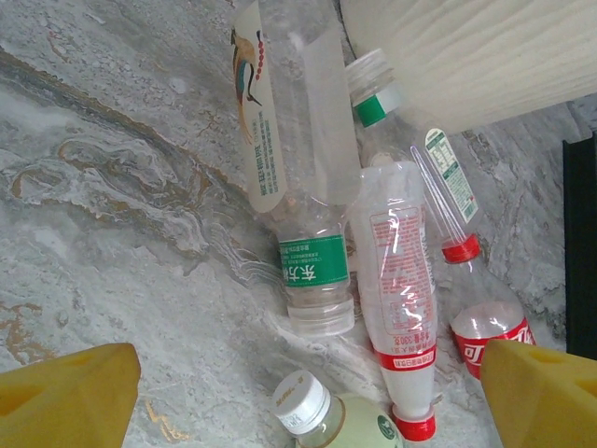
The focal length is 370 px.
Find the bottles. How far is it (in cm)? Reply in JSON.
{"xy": [397, 270], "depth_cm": 24.3}
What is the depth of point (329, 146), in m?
0.216
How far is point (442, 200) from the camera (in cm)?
27.6
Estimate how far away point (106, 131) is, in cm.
19.8
